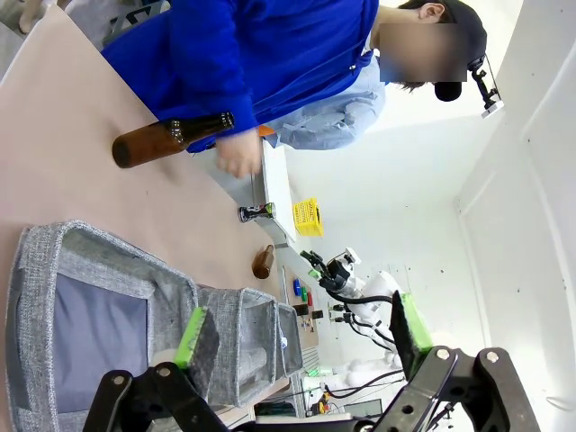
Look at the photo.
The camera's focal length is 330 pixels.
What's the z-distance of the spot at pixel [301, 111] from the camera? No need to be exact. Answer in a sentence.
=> The spot at pixel [301, 111] is at a depth of 130 centimeters.
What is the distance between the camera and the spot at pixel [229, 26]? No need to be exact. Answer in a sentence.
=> As far as I can tell, the spot at pixel [229, 26] is 47 centimeters from the camera.
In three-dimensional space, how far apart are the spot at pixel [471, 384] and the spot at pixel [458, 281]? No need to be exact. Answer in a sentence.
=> The actual distance between the spot at pixel [471, 384] and the spot at pixel [458, 281] is close to 387 centimeters.
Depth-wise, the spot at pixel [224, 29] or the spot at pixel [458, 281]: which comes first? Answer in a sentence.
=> Of the two, the spot at pixel [224, 29] and the spot at pixel [458, 281], the one nearest the camera is the spot at pixel [224, 29].
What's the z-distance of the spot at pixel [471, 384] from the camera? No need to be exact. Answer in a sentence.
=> Measured from the camera, the spot at pixel [471, 384] is 9 centimeters away.
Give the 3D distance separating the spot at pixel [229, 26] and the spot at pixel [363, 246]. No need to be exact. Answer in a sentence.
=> Going straight from the spot at pixel [229, 26] to the spot at pixel [363, 246] covers 364 centimeters.
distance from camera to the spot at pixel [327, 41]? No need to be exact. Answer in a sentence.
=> From the lens, the spot at pixel [327, 41] is about 57 centimeters away.
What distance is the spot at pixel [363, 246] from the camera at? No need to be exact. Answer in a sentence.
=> The z-distance from the camera to the spot at pixel [363, 246] is 391 centimeters.
